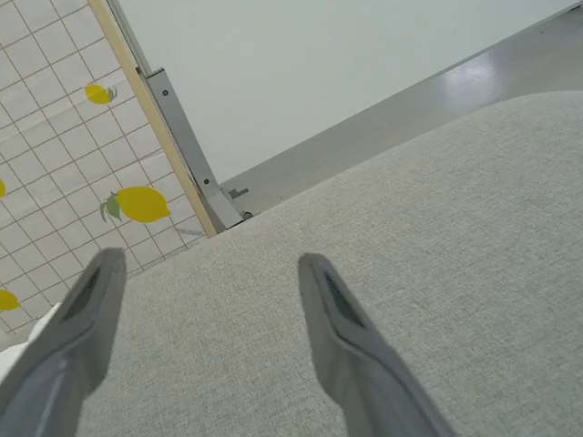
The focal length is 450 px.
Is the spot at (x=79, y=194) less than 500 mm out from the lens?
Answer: no
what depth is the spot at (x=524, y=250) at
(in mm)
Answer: 248 mm
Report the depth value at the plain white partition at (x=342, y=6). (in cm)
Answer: 97.3 cm
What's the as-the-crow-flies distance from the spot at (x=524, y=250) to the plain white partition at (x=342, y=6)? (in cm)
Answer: 85.8 cm
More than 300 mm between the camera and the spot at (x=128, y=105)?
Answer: yes
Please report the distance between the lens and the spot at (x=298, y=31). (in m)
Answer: 0.959 m
